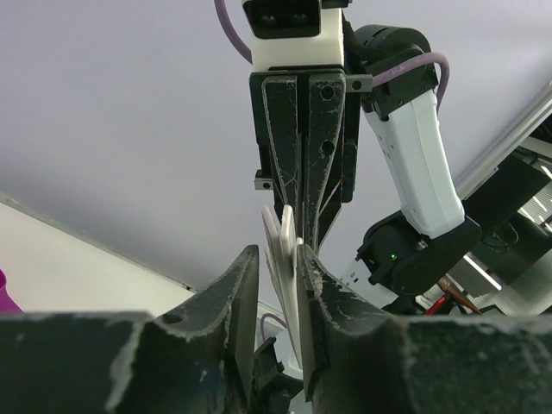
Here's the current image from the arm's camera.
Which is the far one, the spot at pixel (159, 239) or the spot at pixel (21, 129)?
the spot at pixel (159, 239)
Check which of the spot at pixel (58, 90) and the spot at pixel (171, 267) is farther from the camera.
the spot at pixel (171, 267)
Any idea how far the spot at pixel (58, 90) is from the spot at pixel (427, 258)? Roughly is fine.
roughly 64 cm
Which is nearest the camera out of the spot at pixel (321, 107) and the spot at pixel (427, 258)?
the spot at pixel (321, 107)
